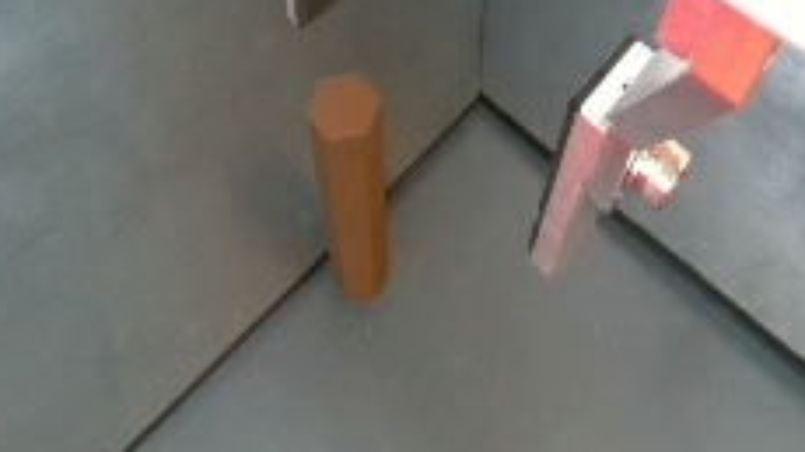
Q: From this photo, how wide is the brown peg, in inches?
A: 1.2
